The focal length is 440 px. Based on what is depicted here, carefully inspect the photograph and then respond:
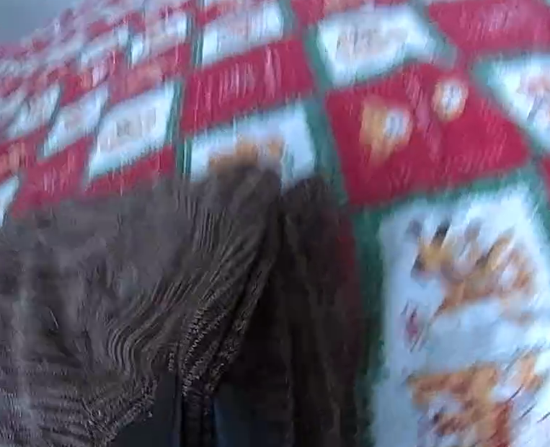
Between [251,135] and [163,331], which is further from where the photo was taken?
[251,135]

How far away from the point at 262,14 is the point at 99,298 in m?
0.325

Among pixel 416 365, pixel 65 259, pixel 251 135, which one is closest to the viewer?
pixel 416 365

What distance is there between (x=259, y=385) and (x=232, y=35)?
13.18 inches

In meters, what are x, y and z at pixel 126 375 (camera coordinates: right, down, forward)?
(-0.053, 0.055, 0.148)

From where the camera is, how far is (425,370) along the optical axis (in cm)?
14.4

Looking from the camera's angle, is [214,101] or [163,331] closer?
[163,331]

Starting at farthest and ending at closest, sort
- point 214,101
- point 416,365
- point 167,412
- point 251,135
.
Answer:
1. point 214,101
2. point 251,135
3. point 416,365
4. point 167,412

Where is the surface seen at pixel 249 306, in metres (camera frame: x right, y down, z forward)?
(-0.008, 0.028, 0.151)

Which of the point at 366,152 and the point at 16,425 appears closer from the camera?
the point at 16,425

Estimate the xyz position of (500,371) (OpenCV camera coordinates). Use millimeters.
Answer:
(81, 48, 134)

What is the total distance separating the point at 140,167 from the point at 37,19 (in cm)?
179.0

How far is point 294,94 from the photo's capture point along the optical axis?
10.98 inches

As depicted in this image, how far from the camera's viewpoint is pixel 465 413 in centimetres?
12.9

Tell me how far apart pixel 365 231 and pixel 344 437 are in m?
0.091

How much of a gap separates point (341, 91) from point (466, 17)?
0.409 feet

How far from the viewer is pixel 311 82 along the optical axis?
0.282m

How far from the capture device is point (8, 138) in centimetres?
49.2

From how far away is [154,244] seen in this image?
0.611 feet

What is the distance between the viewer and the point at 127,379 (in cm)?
14.7

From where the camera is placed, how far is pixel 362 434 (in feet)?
0.446

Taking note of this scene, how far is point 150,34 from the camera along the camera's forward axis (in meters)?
0.505

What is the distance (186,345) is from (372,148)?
0.463ft
